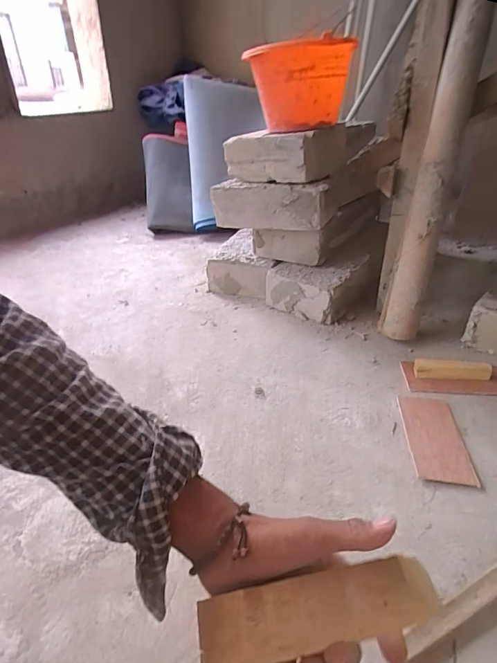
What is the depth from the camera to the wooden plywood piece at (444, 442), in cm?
70.4
